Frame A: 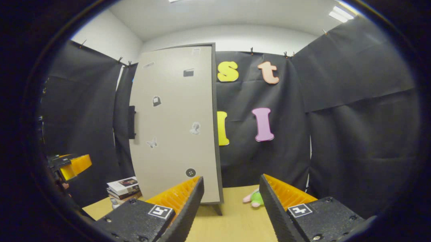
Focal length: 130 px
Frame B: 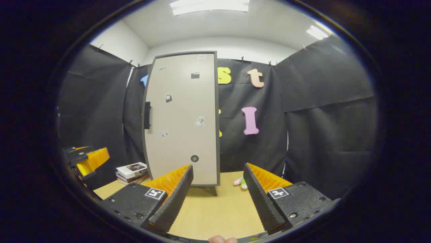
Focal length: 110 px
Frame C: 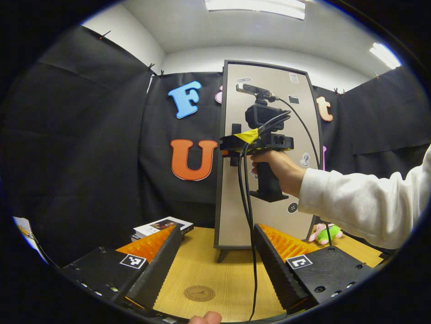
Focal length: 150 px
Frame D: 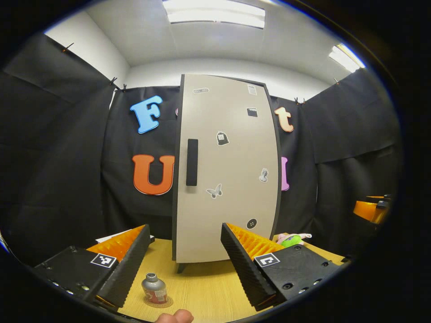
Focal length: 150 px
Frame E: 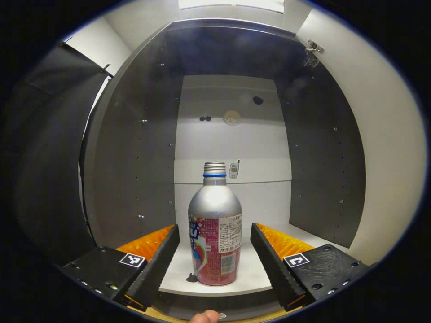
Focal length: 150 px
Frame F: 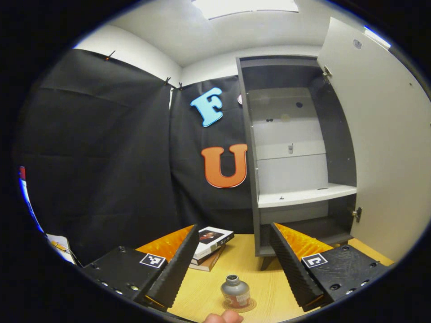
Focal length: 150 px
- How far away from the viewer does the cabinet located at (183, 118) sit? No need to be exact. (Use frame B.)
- 49 cm
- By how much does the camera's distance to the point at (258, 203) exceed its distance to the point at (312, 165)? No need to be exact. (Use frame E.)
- 9 cm
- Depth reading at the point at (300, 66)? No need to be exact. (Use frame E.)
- 26 cm
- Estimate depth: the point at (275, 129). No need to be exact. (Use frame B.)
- 105 cm
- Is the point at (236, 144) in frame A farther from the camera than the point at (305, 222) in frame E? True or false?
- true
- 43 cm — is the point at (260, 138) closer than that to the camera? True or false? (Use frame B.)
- false
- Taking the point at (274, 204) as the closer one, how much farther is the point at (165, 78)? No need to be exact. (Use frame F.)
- 73 cm
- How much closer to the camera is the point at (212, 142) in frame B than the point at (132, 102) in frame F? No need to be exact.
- 28 cm
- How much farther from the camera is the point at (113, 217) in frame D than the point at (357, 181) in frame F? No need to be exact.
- 45 cm
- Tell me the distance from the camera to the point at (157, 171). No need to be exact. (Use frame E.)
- 27 cm
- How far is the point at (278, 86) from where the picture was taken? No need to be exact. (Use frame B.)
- 107 cm
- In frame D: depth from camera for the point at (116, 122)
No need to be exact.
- 86 cm
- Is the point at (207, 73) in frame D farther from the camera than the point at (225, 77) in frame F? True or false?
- true
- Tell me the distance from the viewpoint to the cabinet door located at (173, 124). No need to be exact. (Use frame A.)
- 51 cm
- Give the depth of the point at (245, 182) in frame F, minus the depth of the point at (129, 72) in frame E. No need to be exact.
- 69 cm
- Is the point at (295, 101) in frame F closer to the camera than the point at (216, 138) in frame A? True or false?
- false
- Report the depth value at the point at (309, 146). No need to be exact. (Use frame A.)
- 94 cm
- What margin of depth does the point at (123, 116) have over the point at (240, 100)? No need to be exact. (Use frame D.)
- 37 cm
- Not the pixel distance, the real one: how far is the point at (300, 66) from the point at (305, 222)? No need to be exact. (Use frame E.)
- 49 cm
